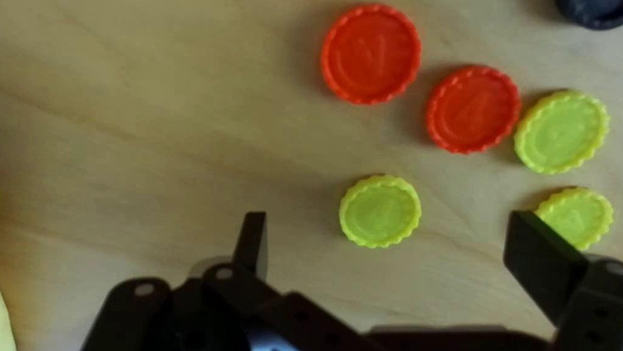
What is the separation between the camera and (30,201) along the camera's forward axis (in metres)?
0.167

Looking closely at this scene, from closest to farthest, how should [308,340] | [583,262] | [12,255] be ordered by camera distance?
1. [308,340]
2. [583,262]
3. [12,255]

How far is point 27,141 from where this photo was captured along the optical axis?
6.08 inches

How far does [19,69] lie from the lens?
0.141m

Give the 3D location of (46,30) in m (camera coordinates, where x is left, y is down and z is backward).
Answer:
(0.081, -0.044, -0.136)

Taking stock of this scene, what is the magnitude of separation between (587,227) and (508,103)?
75mm

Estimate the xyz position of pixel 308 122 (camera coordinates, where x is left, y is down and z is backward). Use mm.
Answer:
(1, -19, -159)

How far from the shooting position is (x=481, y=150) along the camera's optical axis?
0.534 feet

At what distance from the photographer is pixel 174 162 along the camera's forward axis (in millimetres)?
163

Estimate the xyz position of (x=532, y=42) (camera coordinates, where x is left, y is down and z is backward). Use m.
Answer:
(-0.073, -0.044, -0.149)

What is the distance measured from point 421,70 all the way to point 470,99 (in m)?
0.020

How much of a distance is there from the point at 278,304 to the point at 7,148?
4.77 inches

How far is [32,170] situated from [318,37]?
112 millimetres

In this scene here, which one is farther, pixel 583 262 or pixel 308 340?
pixel 583 262

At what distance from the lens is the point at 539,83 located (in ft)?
0.518

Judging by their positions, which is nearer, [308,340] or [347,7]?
[308,340]

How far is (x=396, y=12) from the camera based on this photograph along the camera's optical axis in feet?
0.443

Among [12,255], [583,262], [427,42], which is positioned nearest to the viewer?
[583,262]

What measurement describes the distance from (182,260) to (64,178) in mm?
56

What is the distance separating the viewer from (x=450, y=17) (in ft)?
0.470

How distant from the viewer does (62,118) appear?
15.1 cm

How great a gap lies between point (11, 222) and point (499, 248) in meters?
0.200

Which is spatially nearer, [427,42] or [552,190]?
[427,42]
